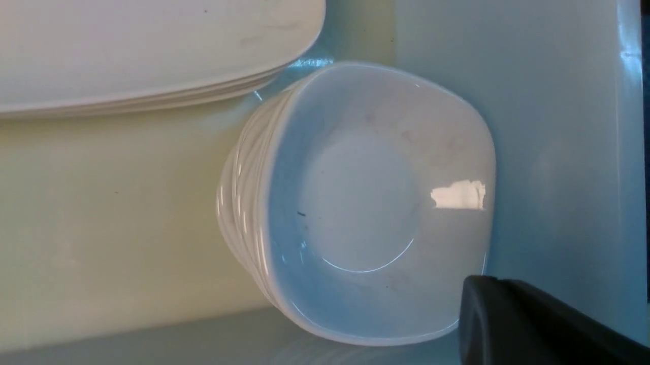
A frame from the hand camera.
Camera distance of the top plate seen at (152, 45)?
The depth is 21.7 cm.
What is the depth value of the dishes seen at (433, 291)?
Its depth is about 23.2 cm.
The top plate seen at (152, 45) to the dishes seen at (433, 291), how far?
My estimate is 18.2 cm.
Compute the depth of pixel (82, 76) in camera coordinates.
Maybe 20.3 cm.
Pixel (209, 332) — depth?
Roughly 25.5 cm from the viewpoint.
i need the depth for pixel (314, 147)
Maybe 21.9 cm.
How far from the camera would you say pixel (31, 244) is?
It's roughly 22.2 cm from the lens.
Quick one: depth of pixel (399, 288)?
I'd say 23.3 cm.
